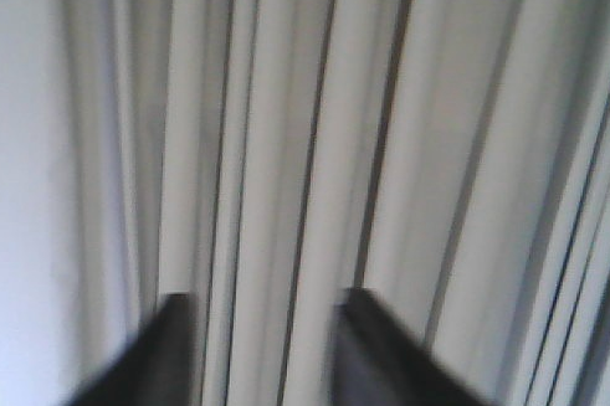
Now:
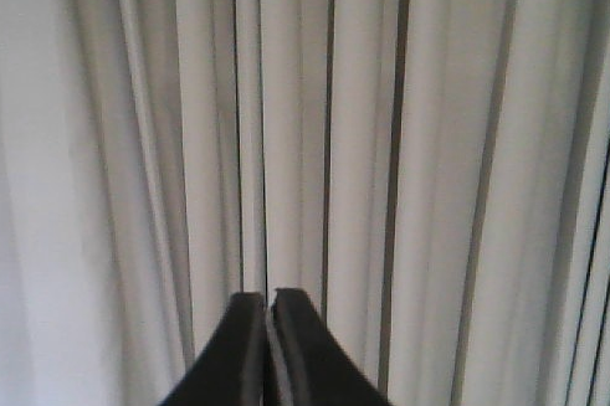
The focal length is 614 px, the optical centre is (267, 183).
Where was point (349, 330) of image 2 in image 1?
[310, 368]
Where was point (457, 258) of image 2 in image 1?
[422, 307]
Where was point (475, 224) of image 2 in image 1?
[442, 276]
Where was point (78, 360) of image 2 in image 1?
[36, 379]
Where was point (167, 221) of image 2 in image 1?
[139, 245]
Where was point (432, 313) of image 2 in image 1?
hidden
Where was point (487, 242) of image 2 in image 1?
[453, 296]
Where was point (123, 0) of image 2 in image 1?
[117, 26]
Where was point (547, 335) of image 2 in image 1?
[501, 390]
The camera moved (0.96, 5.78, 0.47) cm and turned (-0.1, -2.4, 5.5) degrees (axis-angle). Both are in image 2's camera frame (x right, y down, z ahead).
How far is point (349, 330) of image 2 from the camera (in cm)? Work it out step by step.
Same point in image 1: (310, 368)
Lens distortion: small
With the camera's turn undone = (310, 368) rotated by (0.1, 2.4, -5.5) degrees = (353, 361)
Shift in y = 361 - 330 = 31 px
Pixels from centre = 361 - 183 = 178 px
Depth = (focal length * move down - pixels from centre * move ahead) / shift = (614 * 5.78 - 178 * 0.47) / 31 = (3548.92 - 83.66) / 31 = 3465.26 / 31 = 111.8 cm
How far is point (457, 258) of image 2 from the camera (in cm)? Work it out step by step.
Same point in image 1: (422, 307)
Lens distortion: small
With the camera's turn undone = (422, 307) rotated by (0.1, 2.4, -5.5) degrees = (461, 291)
Shift in y = 291 - 258 = 33 px
Pixels from centre = 291 - 183 = 108 px
Depth = (focal length * move down - pixels from centre * move ahead) / shift = (614 * 5.78 - 108 * 0.47) / 33 = (3548.92 - 50.76) / 33 = 3498.16 / 33 = 106.0 cm
